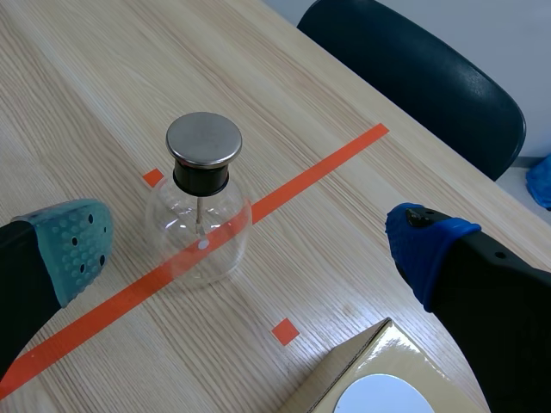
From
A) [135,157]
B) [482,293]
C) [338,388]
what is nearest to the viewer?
[482,293]

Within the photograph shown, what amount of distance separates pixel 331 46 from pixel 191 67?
260 millimetres

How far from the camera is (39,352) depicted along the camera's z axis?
10.45 inches

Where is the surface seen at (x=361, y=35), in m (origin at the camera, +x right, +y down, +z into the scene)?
(0.138, -0.290, 0.573)

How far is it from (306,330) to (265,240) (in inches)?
3.97

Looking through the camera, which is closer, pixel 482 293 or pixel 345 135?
pixel 482 293

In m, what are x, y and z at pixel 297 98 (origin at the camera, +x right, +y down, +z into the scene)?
(0.025, -0.159, 0.504)

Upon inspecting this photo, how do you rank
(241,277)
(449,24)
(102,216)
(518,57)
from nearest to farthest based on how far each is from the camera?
(102,216) < (241,277) < (449,24) < (518,57)

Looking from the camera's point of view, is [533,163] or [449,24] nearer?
[449,24]

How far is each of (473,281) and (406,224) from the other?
0.087 ft

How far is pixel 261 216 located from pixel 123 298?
159mm

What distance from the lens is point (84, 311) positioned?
288 millimetres

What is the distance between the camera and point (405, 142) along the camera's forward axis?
0.498m

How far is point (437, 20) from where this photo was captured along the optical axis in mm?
1006

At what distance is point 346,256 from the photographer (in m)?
0.370

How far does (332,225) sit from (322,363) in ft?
0.500

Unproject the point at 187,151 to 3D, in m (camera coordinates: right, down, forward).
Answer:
(-0.059, -0.034, 0.212)

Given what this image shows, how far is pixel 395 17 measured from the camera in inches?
22.25

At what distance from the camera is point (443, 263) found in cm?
8.7

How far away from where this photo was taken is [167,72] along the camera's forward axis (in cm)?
47.8

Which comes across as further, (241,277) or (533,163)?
(533,163)

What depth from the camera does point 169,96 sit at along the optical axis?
1.481ft

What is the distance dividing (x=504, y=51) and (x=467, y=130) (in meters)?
0.821
